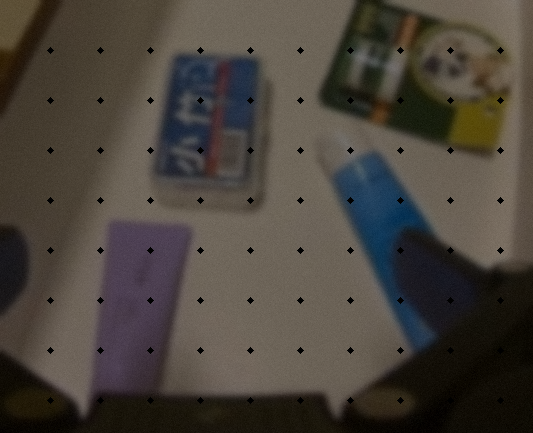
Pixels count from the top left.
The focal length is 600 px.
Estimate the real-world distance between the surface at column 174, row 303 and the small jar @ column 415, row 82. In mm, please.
192

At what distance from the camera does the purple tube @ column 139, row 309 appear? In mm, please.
291

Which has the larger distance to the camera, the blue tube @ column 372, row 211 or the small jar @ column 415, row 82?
small jar

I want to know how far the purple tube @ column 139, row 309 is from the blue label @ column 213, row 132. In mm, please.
101

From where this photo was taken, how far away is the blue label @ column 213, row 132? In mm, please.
312

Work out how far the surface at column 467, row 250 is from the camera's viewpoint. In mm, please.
316

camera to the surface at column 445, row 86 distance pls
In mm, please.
348

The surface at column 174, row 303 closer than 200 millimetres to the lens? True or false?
false

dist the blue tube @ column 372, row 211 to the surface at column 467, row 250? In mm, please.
62

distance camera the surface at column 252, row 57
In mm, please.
327

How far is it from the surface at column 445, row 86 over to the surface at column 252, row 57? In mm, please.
121

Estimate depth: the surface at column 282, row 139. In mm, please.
343

